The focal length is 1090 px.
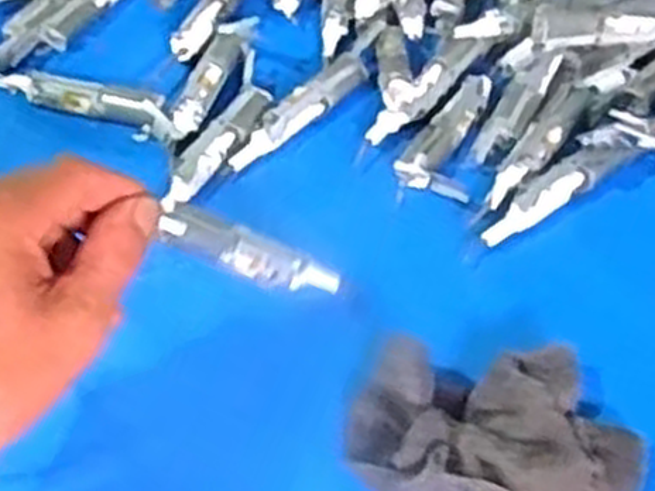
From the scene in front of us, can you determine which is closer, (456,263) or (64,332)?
(64,332)

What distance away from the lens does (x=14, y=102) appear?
63.3 cm

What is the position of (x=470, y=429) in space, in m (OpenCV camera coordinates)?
(0.059, 0.076, 0.465)

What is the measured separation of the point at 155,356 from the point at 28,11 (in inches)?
10.51

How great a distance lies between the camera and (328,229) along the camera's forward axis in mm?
575

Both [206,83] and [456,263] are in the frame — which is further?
[206,83]

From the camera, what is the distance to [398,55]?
62.3 centimetres

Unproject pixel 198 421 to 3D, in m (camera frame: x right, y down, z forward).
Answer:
(-0.059, 0.079, 0.498)

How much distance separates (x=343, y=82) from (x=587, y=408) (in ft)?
0.770

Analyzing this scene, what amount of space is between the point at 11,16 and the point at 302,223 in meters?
0.240

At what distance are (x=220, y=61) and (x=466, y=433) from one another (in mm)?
288

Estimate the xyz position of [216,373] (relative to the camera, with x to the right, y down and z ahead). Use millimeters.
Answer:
(-52, 59, 511)

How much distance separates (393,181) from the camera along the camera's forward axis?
0.593m

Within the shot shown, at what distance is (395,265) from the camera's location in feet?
1.837

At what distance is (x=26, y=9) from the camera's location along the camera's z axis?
0.664 meters

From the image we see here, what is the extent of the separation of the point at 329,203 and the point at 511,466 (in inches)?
7.57

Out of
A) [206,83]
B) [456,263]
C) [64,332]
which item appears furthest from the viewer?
[206,83]

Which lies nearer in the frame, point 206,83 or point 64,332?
point 64,332

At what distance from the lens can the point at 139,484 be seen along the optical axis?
0.480m

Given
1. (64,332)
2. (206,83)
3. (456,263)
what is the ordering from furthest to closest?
(206,83) > (456,263) > (64,332)

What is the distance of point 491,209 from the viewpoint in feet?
1.873

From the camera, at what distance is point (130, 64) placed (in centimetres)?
65.8

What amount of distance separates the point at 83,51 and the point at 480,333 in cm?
30.2
